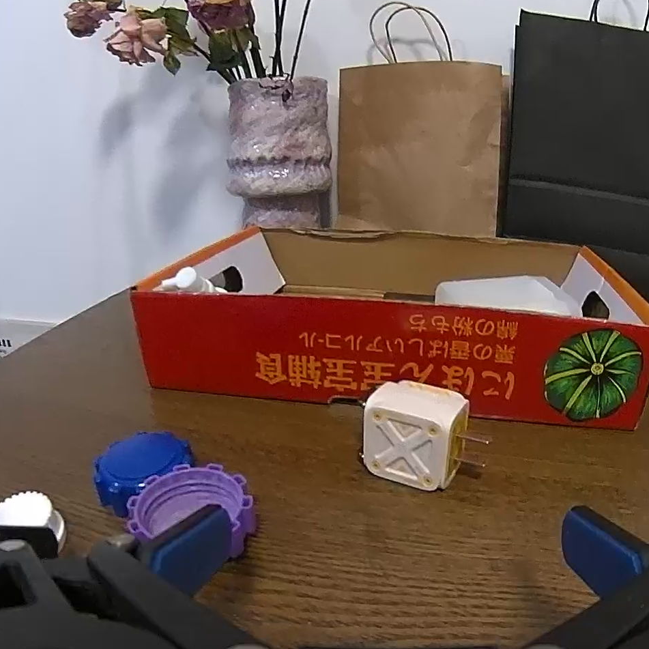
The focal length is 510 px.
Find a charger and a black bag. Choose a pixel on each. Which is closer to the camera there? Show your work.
Charger: pixel (415, 437), depth ≈ 22.8 cm
Black bag: pixel (619, 155), depth ≈ 46.3 cm
Comparison: 22.8 < 46.3
Answer: charger
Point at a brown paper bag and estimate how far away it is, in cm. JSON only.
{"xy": [417, 145], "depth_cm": 54.5}
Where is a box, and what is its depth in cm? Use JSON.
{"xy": [397, 360], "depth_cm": 28.5}
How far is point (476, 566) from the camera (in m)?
0.196
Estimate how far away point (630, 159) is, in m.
0.461
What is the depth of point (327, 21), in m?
0.543
